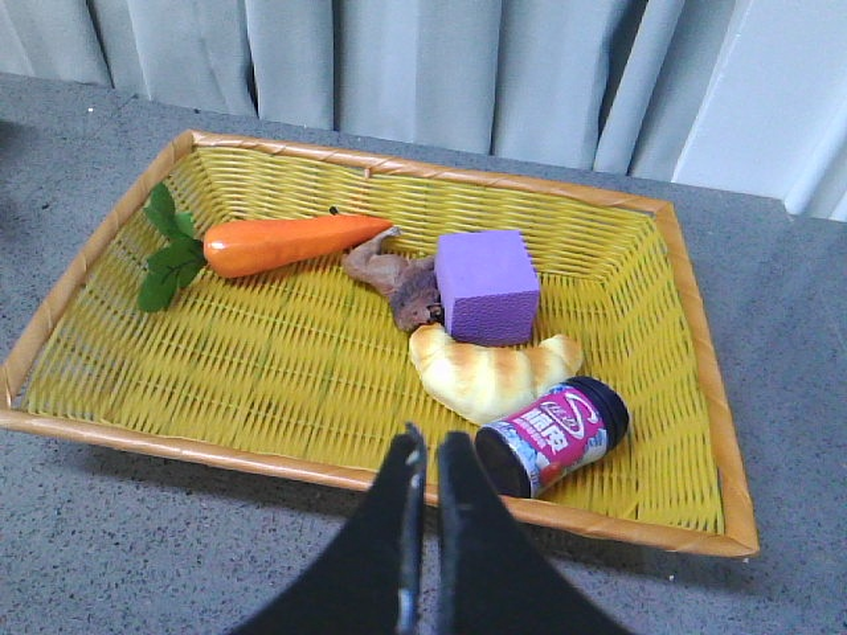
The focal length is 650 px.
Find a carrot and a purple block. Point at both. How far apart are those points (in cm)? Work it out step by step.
Carrot: pixel (240, 248), depth ≈ 46.6 cm
Purple block: pixel (490, 287), depth ≈ 42.6 cm
Gap across the image ≈ 17.8 cm
Depth gap = 46.6 - 42.6 = 4.0 cm
Straight-line distance = √(gap across the image² + depth gap²) = √(17.8² + 4.0²) = 18.2 cm
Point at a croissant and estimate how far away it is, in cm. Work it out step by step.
Position in the image: (483, 382)
Opposite edges: (417, 370), (557, 382)
Apparent size = √((557 - 417)² + (382 - 370)²) = 141 px
Physical size ≈ 8.9 cm
Depth = focal length · physical size / apparent size = 650 · 8.9 / 141 = 41.0 cm
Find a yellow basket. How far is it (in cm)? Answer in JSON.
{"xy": [278, 373], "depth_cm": 43.4}
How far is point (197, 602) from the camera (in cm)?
33.4
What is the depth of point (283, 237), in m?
0.478
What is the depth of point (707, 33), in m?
0.574
